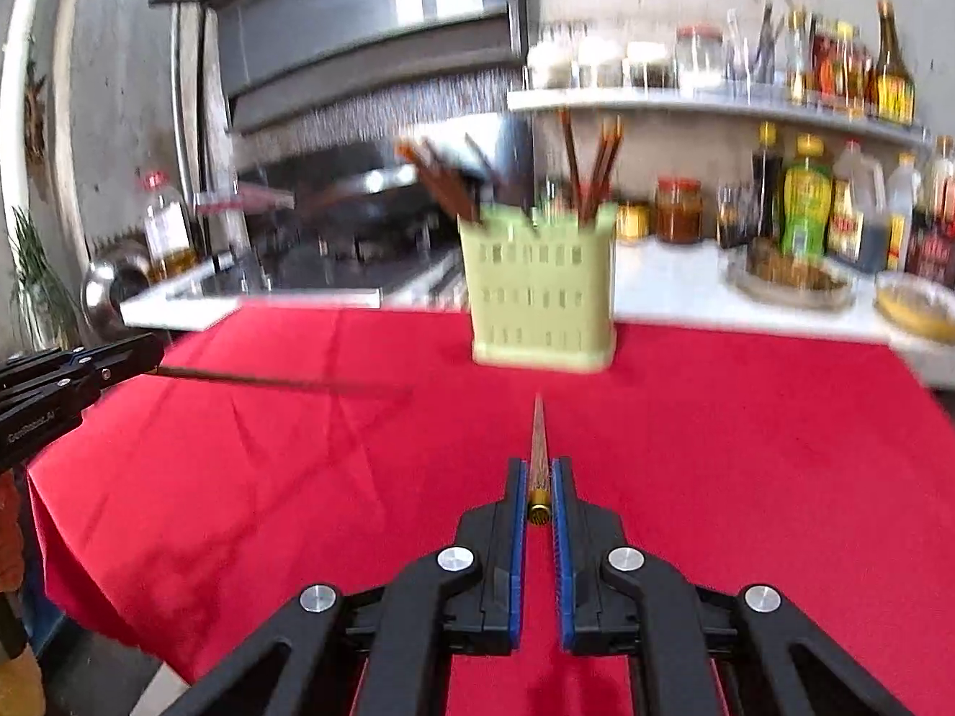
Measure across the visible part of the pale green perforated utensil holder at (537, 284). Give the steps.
Actual size: about 13.5 cm
Edge pixels: (467, 288), (611, 288)
Apparent size = 611 - 467 = 144 px
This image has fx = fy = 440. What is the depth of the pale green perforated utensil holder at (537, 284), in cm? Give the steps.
Distance = focal length * actual size / apparent size = 440 * 13.5 / 144 = 41.2 cm
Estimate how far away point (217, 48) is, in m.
0.803
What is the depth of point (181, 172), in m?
0.968
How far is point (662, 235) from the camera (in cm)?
81.1
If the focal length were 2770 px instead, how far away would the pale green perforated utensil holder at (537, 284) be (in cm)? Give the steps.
Distance = focal length * actual size / apparent size = 2770 * 13.5 / 144 = 259.7 cm
